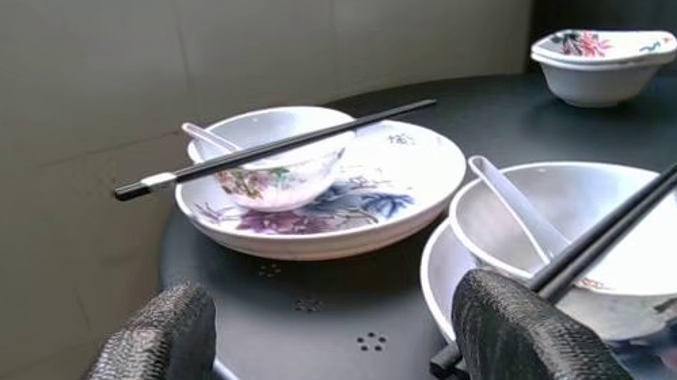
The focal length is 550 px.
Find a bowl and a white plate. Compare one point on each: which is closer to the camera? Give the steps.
Bowl: at (278, 183), depth ≈ 39.8 cm
White plate: at (402, 170), depth ≈ 45.5 cm
Depths: 39.8 < 45.5
Answer: bowl
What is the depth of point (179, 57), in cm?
59.4
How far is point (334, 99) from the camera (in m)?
0.713
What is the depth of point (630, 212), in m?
0.253
